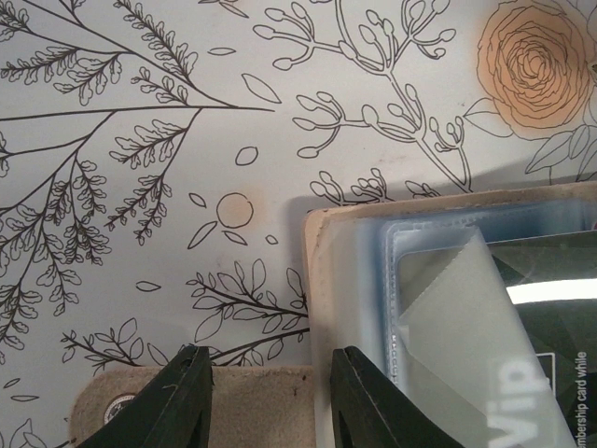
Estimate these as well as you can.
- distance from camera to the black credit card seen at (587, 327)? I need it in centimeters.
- 10.9 cm.
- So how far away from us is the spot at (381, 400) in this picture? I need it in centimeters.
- 6.8 cm.
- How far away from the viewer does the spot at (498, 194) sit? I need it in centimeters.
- 11.4 cm.
